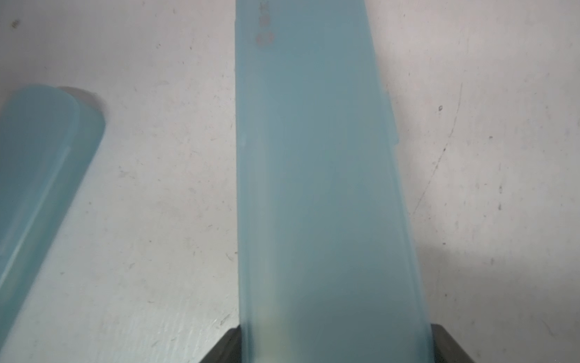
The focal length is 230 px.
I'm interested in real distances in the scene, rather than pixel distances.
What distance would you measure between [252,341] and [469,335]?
9.4 centimetres

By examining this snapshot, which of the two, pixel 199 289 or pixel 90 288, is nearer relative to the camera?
pixel 199 289

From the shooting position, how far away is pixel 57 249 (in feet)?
0.550

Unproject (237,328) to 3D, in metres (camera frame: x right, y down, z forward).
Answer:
(-0.021, 0.056, 0.095)

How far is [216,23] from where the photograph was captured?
0.594 feet

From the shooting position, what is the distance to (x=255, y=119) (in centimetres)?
12.1

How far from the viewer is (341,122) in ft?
0.366

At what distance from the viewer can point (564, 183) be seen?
0.318 feet

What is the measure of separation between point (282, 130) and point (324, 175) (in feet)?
0.098

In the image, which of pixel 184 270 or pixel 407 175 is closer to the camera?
pixel 407 175

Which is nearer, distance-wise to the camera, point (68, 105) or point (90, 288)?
point (90, 288)

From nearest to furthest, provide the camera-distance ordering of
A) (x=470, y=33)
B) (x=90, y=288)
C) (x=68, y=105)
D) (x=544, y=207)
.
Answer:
(x=544, y=207) < (x=470, y=33) < (x=90, y=288) < (x=68, y=105)

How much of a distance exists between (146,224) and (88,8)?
0.621 feet

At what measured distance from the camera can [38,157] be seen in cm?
18.4

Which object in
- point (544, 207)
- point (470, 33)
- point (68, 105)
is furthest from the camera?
point (68, 105)

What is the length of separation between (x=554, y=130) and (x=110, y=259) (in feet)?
0.837

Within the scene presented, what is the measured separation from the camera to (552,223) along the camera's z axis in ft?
0.309

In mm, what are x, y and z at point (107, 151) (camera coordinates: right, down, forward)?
(-124, -18, 177)

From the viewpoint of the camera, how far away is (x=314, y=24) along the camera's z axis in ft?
0.428

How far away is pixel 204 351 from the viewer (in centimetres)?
12.4

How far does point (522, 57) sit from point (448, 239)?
0.101 meters

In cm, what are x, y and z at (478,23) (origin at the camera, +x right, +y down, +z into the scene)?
(10.7, -8.4, 12.9)

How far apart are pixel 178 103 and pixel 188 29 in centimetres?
5.6
